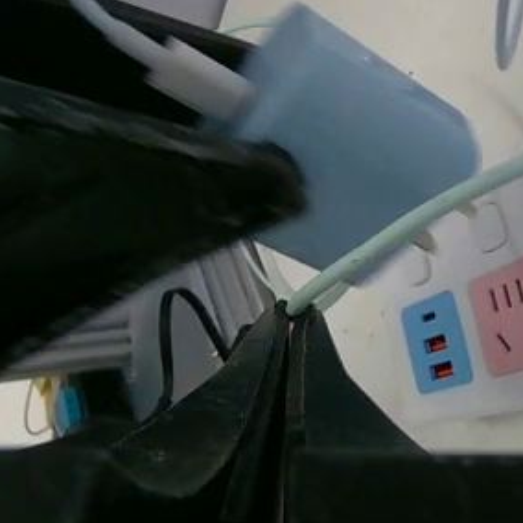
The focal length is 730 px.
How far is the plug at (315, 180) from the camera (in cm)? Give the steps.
Real span ≈ 4.1 cm
Edge pixels: (271, 245), (393, 68)
Span in the image = sqrt((393 - 271)^2 + (245 - 68)^2) = 215 px
Distance from the camera = focal length * real span / span in the image = 730 * 4.1 / 215 = 13.9 cm
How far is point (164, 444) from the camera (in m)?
0.08
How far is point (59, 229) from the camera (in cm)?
12.6
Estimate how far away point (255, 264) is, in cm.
47.7
